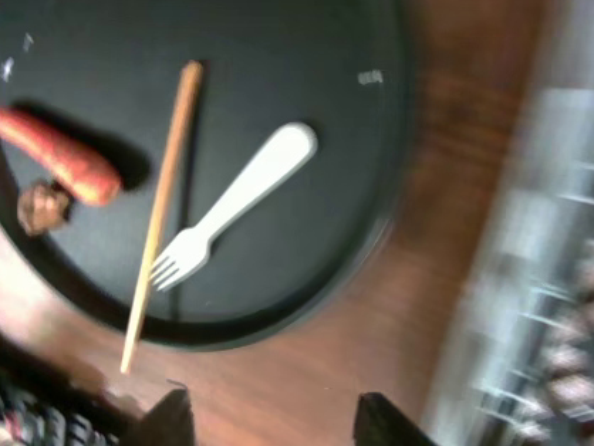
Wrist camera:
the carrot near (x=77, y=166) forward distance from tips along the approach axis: 24.5 cm.
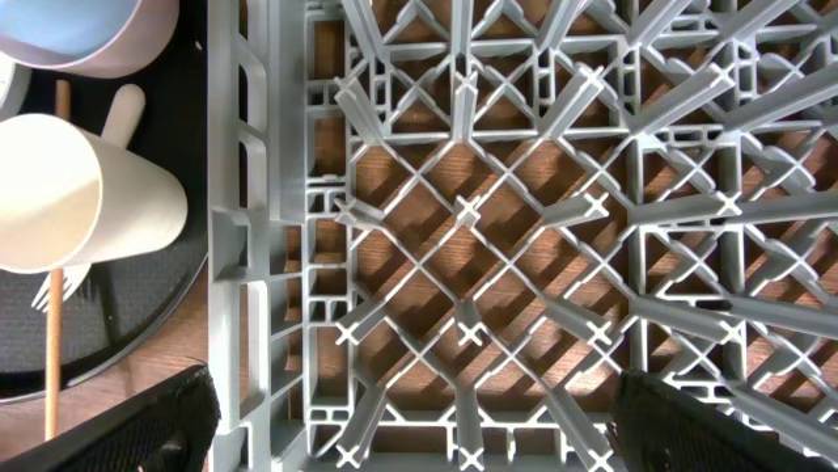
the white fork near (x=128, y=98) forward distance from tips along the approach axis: 22.3 cm.
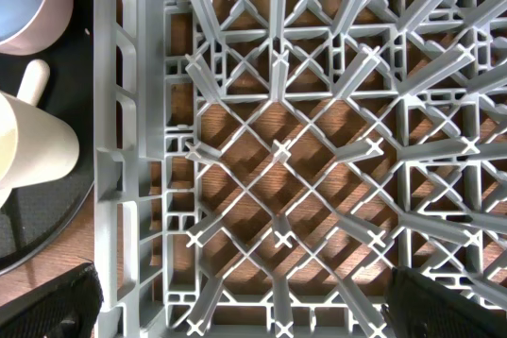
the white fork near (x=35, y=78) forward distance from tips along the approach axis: 22.0 cm.
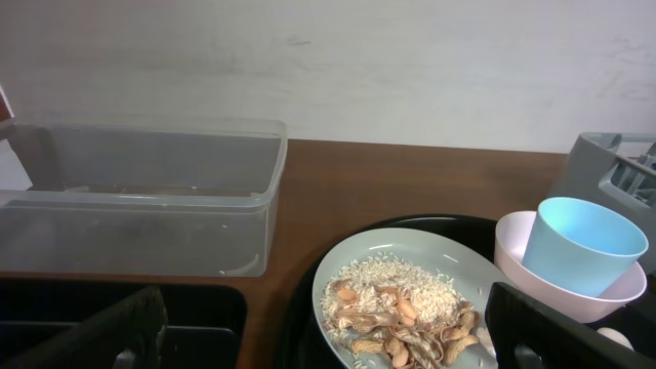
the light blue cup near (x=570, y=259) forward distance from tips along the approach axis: 14.0 cm.
